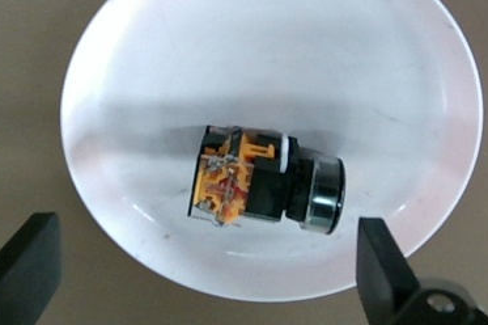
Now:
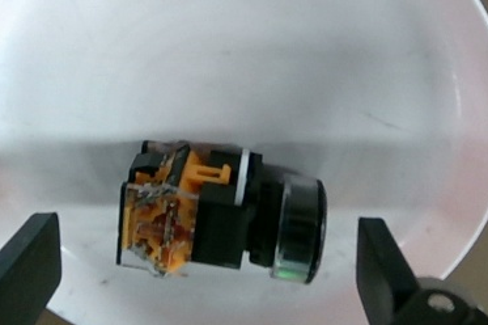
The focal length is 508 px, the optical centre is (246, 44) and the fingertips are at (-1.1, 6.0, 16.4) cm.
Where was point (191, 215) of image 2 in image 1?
[247, 179]
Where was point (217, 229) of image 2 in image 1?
[265, 192]
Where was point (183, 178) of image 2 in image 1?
[241, 152]
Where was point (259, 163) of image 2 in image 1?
[296, 144]
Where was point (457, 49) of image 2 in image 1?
[444, 64]
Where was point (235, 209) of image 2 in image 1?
[280, 175]
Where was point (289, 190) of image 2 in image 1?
[318, 165]
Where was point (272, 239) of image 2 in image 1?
[305, 200]
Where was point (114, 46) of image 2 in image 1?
[191, 53]
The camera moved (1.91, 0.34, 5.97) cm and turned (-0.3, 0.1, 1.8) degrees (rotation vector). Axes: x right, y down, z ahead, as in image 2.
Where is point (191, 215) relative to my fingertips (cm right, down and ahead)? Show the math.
In image 1: (247, 179)
Lens distortion: small
With the camera's turn undone = (247, 179) rotated by (0.3, -0.1, -1.8) degrees = (250, 176)
Shift in x = 250 - 191 = 59 px
Pixels from centre = 250 - 246 = 4 px
Depth = (focal length * move right - pixels from centre * move ahead) / shift = (508 * 1.91 - 4 * 5.97) / 59 = (970.28 - 23.88) / 59 = 946.4 / 59 = 16.0 cm
Right of the camera = (x - centre x) * depth / focal length = (191 - 246) * 16.0 / 508 = -1.7 cm
Down from the camera = (y - centre y) * depth / focal length = (215 - 44) * 16.0 / 508 = 5.4 cm
From the fingertips = (right, down, depth) - fingertips = (-1.7, 5.4, 16.0) - (-1.1, 6.0, 16.4) = (-0.6, -0.6, -0.4) cm
Between the fingers? yes
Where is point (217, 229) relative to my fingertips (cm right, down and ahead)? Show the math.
In image 1: (265, 192)
Lens distortion: small
With the camera's turn undone = (265, 192) rotated by (0.3, -0.1, -1.8) degrees = (269, 188)
Shift in x = 269 - 217 = 52 px
Pixels from centre = 269 - 246 = 23 px
Depth = (focal length * move right - pixels from centre * move ahead) / shift = (508 * 1.91 - 23 * 5.97) / 52 = (970.28 - 137.31) / 52 = 832.97 / 52 = 16.0 cm
Right of the camera = (x - centre x) * depth / focal length = (217 - 246) * 16.0 / 508 = -0.9 cm
Down from the camera = (y - centre y) * depth / focal length = (229 - 44) * 16.0 / 508 = 5.8 cm
From the fingertips = (right, down, depth) - fingertips = (-0.9, 5.8, 16.0) - (-1.1, 6.0, 16.4) = (0.2, -0.2, -0.4) cm
Between the fingers? yes
